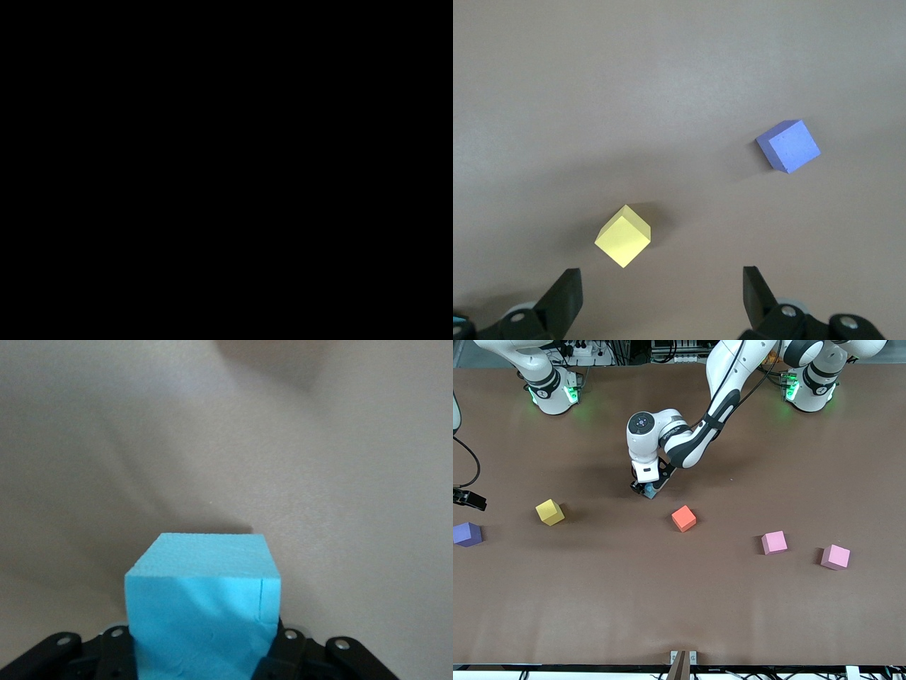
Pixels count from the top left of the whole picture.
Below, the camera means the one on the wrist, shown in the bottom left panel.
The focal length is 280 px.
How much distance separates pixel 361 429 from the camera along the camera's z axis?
0.525 feet

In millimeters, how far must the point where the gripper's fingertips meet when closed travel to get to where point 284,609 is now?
48

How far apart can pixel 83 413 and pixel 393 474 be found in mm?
182

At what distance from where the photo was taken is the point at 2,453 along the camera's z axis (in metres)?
0.145

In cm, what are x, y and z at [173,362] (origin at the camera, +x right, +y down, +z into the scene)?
(-2.9, -8.0, 14.5)

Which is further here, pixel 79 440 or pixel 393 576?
pixel 393 576

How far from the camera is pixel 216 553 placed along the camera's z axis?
5.01 inches

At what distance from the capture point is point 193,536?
0.150m

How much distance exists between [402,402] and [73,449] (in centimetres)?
18.9

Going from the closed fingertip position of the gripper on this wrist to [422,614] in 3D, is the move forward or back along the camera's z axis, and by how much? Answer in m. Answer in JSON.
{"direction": "forward", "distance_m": 0.023}

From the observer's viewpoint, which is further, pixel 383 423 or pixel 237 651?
pixel 383 423

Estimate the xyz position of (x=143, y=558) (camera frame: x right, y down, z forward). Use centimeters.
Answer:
(-3.7, 2.0, 11.9)

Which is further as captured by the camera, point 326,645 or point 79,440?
point 79,440

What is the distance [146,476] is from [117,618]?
0.090 m

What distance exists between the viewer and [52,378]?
141 mm

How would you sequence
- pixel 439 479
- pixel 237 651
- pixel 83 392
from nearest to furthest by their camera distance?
pixel 237 651
pixel 83 392
pixel 439 479

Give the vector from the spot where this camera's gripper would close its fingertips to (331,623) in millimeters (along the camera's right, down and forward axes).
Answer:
(79, 11, 18)

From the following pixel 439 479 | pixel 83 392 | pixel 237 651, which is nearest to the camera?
pixel 237 651

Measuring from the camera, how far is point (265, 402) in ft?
0.501

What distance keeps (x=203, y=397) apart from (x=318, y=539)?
0.351 ft

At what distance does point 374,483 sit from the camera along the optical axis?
0.167 metres

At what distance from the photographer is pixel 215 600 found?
106mm

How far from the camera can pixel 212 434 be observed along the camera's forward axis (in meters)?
0.153

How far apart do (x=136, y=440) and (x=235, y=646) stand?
115mm

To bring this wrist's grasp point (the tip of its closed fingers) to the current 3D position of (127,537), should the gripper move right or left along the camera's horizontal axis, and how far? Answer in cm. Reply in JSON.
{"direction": "left", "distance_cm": 4.9}

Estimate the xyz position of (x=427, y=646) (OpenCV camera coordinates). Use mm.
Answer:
(141, 94, 192)

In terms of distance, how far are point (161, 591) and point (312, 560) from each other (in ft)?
0.339
